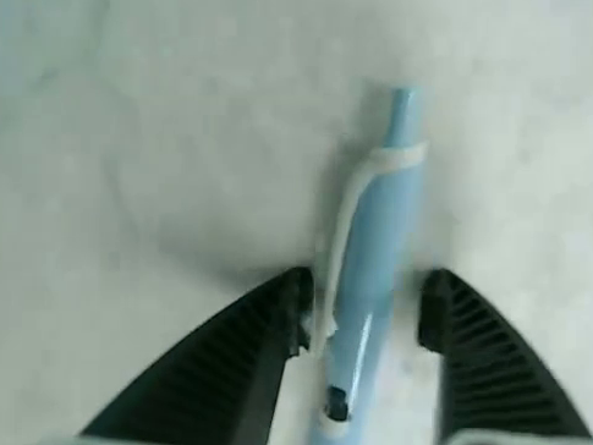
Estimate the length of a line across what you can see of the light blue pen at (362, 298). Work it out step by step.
Actual span ≈ 1.8 cm
Edge pixels: (324, 290), (391, 305)
Span in pixels = √((391 − 324)² + (305 − 290)²) = 69 px
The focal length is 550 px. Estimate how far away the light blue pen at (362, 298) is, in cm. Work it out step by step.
Distance = focal length × actual span ÷ span in pixels = 550 × 1.8 ÷ 69 = 14.3 cm
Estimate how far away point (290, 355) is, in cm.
12.3
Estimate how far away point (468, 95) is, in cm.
13.2
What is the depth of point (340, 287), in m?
0.136
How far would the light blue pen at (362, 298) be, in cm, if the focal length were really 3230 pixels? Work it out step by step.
Distance = focal length × actual span ÷ span in pixels = 3230 × 1.8 ÷ 69 = 84.3 cm
